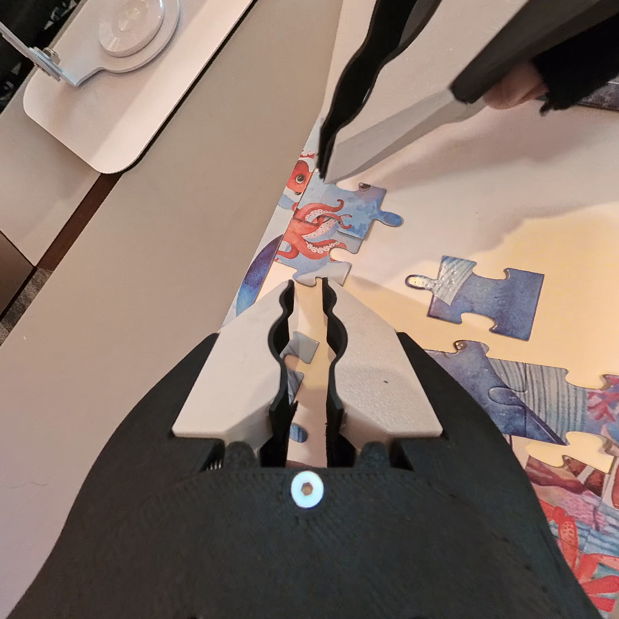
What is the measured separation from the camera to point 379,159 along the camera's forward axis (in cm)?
10.8

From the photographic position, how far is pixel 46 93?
23.4 cm

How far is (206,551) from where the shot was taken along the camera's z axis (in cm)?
4.2

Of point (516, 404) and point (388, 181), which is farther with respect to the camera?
point (388, 181)

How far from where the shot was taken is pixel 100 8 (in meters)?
0.233

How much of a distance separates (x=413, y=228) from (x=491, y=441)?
0.386 feet

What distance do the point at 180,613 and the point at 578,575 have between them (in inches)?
6.57

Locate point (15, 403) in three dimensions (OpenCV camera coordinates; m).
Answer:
(-0.219, 0.070, 0.194)

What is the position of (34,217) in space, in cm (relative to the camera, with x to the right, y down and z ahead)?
(-23.2, -7.7, 21.9)

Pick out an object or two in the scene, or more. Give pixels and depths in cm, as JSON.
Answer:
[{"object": "puzzle board", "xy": [552, 234], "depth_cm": 13.2}, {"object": "table", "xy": [167, 268], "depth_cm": 18.2}, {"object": "white stand", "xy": [100, 83], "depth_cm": 22.0}]

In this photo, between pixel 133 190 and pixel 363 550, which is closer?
pixel 363 550

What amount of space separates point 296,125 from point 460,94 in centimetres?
13.1

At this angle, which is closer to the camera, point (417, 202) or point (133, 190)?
point (417, 202)

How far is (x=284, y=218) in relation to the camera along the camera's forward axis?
16.7cm

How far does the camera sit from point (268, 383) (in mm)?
75

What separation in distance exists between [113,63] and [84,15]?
0.085 metres

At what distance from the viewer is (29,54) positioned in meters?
0.191

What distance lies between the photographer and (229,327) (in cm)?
9.7
